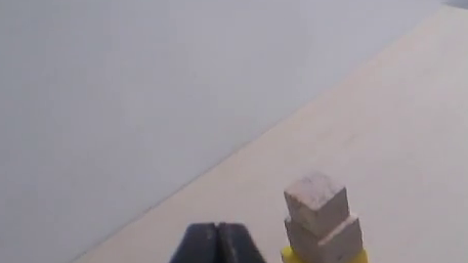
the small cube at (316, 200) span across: 5.6 centimetres
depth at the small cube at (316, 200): 43.4 centimetres
